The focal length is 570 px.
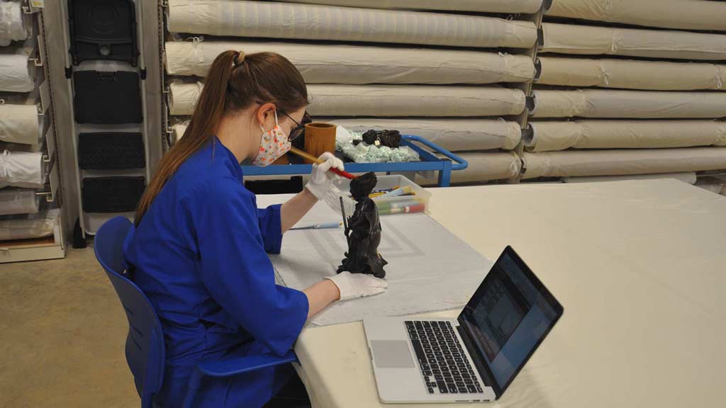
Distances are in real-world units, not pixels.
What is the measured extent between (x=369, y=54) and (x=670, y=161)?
2.78 m

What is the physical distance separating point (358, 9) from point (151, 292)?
2.51 metres

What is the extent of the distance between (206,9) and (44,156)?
125 centimetres

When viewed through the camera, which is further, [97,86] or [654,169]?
[654,169]

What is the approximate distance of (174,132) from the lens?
3283mm

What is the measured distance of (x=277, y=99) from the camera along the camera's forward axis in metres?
1.52

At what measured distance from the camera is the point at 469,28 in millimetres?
3680

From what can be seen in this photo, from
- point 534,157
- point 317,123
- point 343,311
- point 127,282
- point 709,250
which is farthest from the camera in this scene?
point 534,157

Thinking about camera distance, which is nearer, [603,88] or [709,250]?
[709,250]

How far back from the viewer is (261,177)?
3.33 m

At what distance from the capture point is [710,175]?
516 cm

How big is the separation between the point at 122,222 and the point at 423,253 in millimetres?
937

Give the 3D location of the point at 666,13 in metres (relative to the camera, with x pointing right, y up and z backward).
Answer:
(2.19, 1.38, -4.15)

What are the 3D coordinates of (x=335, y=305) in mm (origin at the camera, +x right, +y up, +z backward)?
(-74, -274, -1548)

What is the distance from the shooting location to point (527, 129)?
4223 mm

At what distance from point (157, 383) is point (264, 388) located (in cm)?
26

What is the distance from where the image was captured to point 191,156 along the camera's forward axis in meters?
1.44

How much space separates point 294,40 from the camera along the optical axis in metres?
3.60

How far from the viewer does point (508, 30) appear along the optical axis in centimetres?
381

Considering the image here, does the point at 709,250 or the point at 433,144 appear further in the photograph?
the point at 433,144

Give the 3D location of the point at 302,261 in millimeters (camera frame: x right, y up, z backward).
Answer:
(-190, -179, -1800)

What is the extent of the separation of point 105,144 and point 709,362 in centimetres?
313

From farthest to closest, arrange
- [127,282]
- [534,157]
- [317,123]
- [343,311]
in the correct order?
[534,157]
[317,123]
[343,311]
[127,282]
